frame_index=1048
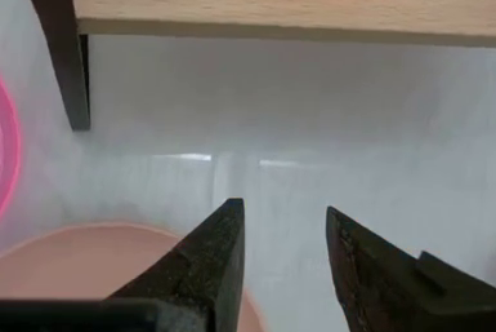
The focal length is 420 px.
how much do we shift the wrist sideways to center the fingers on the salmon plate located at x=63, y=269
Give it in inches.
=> 4.4 left
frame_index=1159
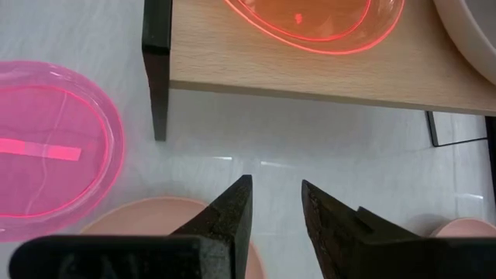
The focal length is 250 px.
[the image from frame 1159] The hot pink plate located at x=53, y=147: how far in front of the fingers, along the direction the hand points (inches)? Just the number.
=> 4.8
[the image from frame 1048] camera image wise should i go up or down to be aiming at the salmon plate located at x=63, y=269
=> down
